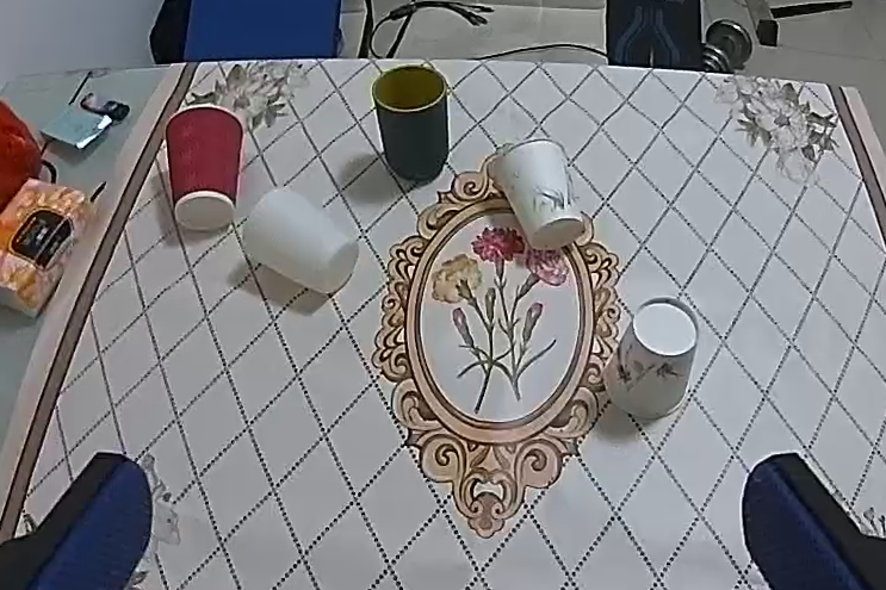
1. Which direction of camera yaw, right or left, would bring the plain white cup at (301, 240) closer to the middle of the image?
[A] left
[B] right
[A] left
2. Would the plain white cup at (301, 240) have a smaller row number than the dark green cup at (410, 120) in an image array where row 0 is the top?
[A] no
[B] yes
[A] no
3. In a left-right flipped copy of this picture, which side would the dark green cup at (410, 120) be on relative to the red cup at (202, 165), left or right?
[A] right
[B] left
[B] left
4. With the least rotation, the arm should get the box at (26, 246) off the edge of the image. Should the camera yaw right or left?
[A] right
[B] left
[A] right
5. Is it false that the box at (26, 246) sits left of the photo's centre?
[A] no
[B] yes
[A] no
